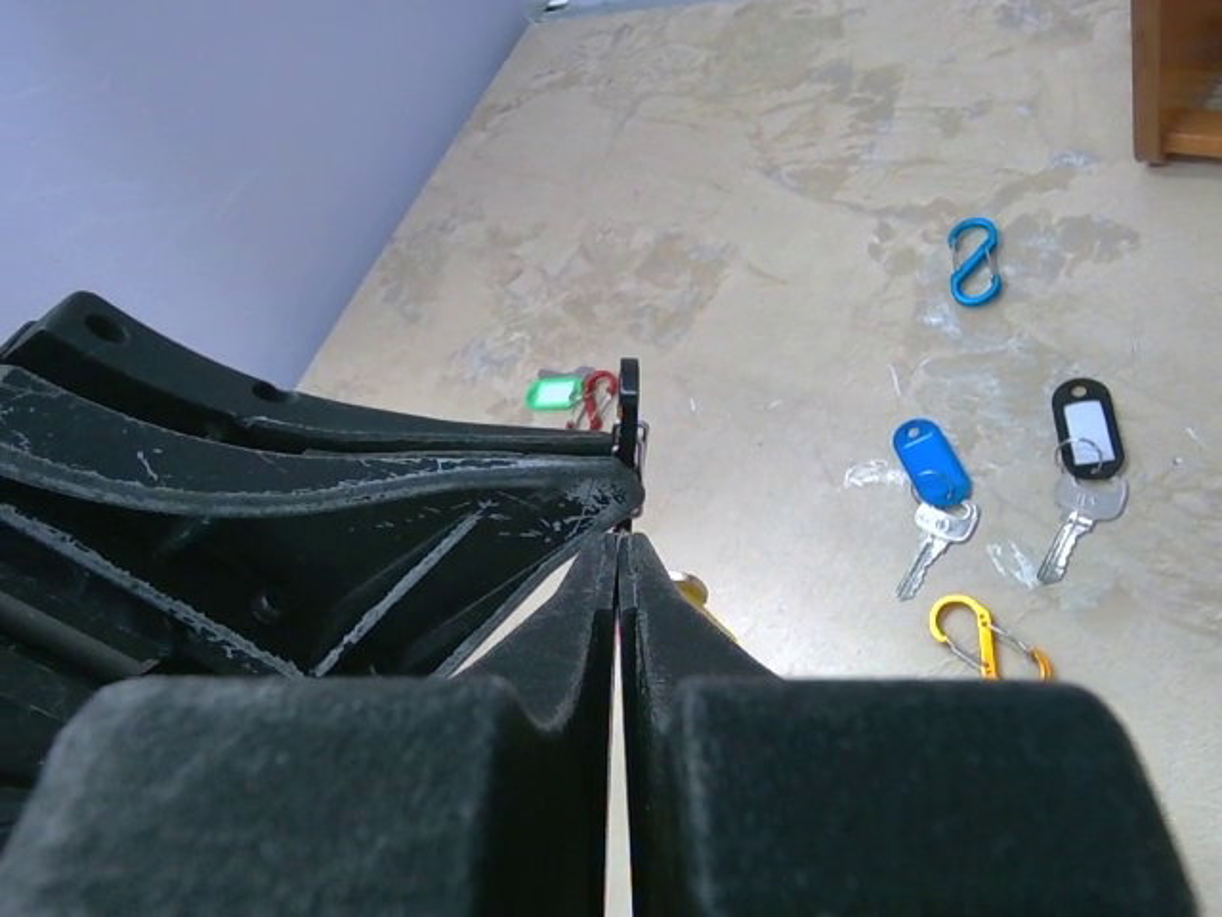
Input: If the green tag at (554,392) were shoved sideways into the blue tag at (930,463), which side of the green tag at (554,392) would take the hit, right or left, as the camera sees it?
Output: Right.
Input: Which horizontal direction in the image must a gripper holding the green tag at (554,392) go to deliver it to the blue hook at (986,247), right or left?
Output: Right.
